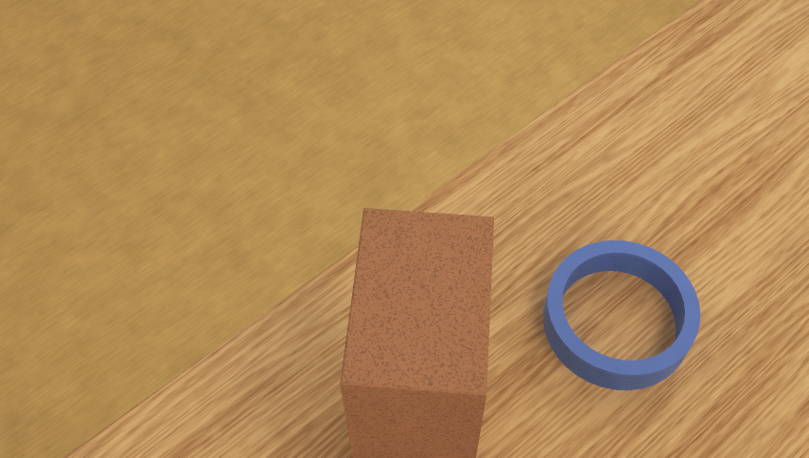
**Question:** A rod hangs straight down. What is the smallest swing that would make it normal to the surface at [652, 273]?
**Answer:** ~90°

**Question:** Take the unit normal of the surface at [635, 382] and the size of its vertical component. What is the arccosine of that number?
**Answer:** ~90°

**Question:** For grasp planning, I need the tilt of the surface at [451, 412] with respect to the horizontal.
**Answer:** ~90°

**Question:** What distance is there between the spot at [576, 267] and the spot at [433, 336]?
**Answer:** ~23.5 centimetres

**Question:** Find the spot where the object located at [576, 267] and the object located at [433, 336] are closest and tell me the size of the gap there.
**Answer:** ~5.8 centimetres

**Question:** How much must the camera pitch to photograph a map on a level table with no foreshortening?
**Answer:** ~32°

